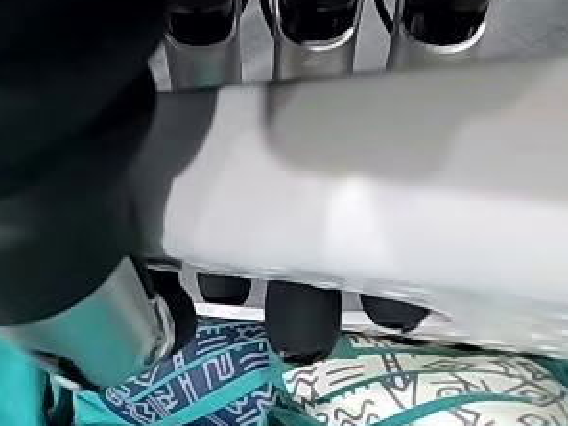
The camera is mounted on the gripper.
Taking 0.09 meters as the threshold, is the surface at x=513, y=200 beyond it from the camera?
=> No.
What's the camera depth reading for the surface at x=501, y=121?
=> 0.066 meters.
Now determine: the surface at x=131, y=231 or the surface at x=486, y=380, which is farther from the camera?
=> The surface at x=486, y=380.
